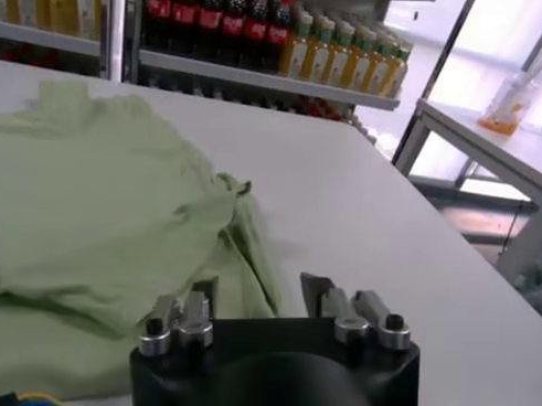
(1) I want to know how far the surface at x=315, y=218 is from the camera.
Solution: The depth is 16.3in.
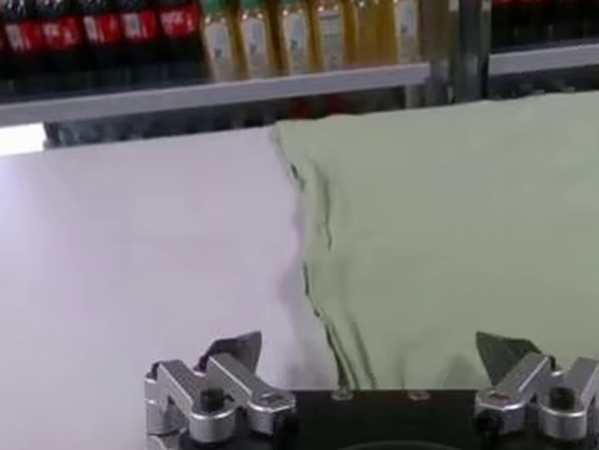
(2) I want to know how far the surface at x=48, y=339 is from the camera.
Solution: The depth is 11.0in.
